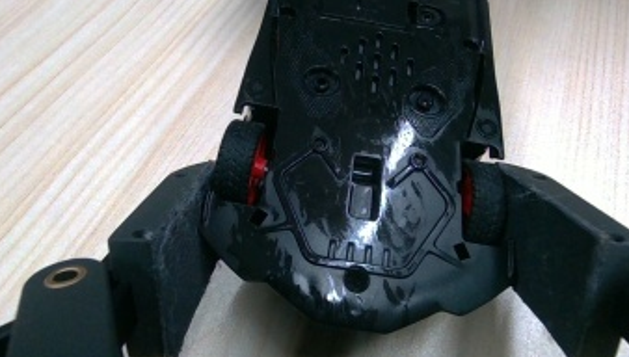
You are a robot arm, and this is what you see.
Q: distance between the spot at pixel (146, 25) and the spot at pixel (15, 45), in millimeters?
62

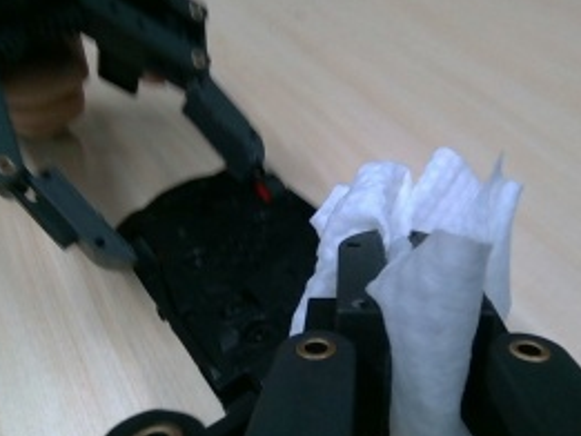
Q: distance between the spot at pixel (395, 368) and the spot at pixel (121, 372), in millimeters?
134

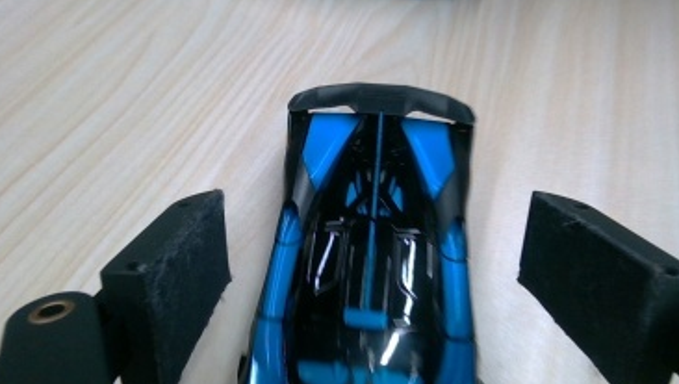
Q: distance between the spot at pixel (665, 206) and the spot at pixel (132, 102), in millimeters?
242

